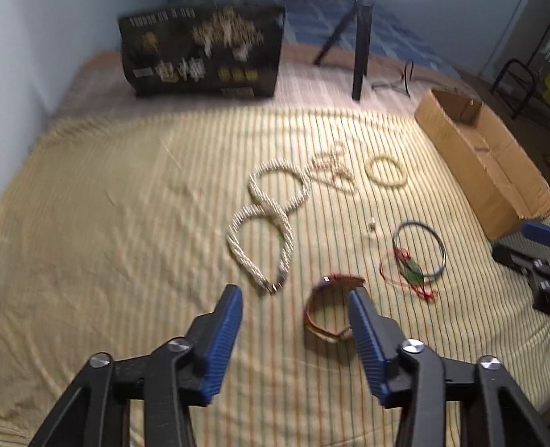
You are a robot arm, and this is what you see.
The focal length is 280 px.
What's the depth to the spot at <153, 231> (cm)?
25.6 centimetres.
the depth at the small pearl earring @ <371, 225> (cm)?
28.5 centimetres.
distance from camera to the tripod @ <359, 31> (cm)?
35.2 centimetres.
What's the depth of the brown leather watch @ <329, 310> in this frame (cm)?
23.6 centimetres.
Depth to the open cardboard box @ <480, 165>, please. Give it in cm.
27.7 centimetres.
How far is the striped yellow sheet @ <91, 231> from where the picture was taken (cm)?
24.6 centimetres.
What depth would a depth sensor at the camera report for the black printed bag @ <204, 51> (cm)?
32.0 centimetres.
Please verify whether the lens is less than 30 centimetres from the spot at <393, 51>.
No.
